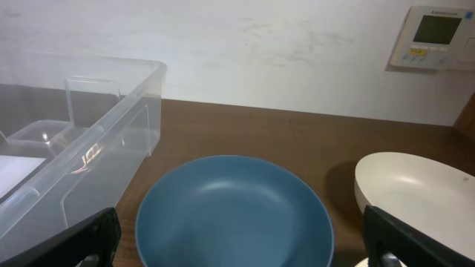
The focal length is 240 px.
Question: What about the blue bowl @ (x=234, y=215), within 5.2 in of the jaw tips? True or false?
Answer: false

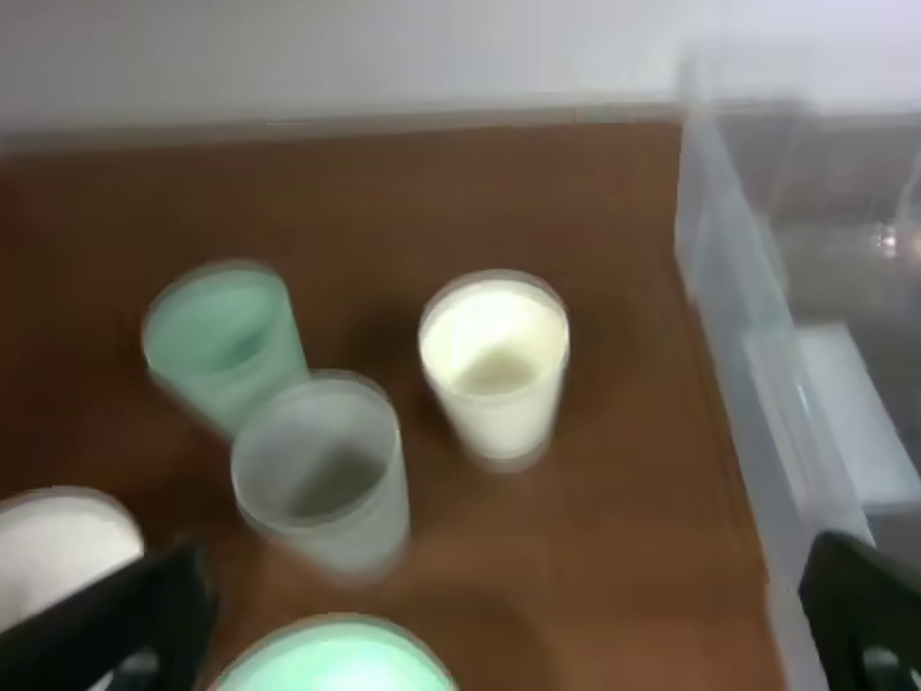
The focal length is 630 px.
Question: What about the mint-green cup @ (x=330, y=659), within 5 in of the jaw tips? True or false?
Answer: false

